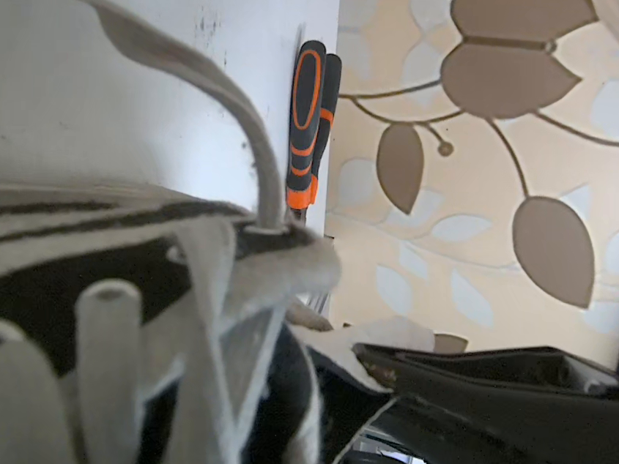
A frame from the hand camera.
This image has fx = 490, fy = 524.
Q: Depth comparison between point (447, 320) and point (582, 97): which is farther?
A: point (447, 320)
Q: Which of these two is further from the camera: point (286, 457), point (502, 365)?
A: Point (502, 365), by depth.
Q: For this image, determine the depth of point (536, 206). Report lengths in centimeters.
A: Around 57.2 centimetres.
